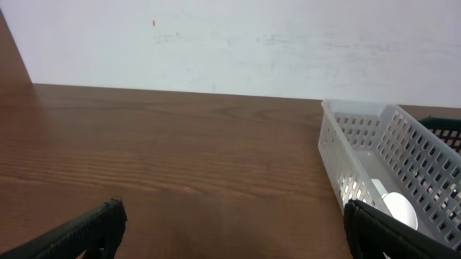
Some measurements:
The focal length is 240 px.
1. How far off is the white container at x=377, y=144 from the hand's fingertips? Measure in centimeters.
41 centimeters
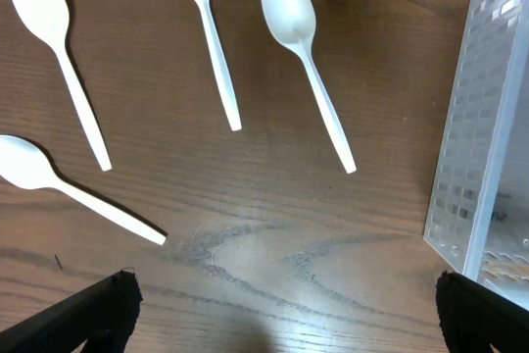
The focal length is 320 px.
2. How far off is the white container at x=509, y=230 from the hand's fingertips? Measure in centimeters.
27 centimeters
